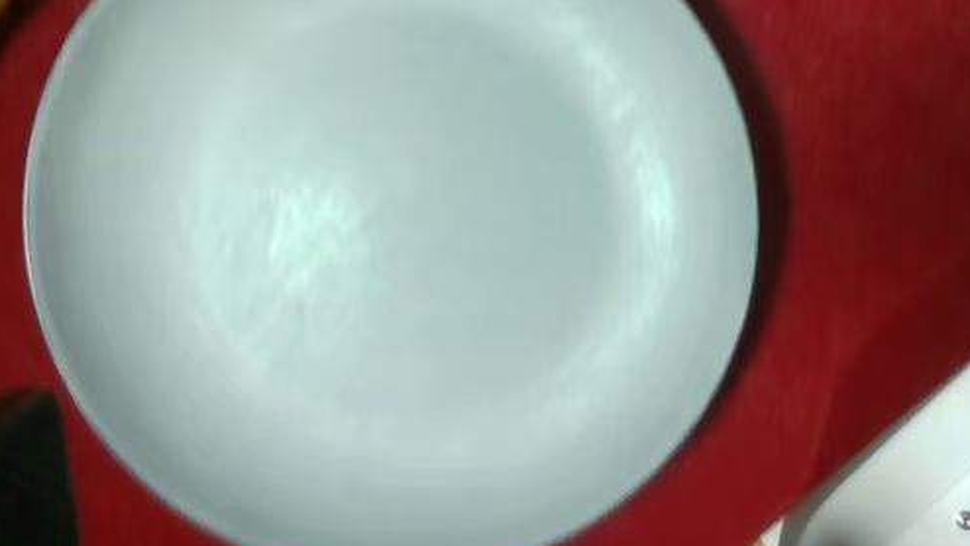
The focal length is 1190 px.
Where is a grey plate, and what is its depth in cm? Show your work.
Pixel: (391, 177)
Edges: (26, 217), (754, 217)
Span in pixels = 754 - 26 = 728 px
Actual span ≈ 21.9 cm
Distance from the camera = focal length * actual span / span in pixels = 1190 * 21.9 / 728 = 35.8 cm
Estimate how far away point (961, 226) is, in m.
0.369
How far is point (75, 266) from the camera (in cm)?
36.7
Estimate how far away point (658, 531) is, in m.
0.375
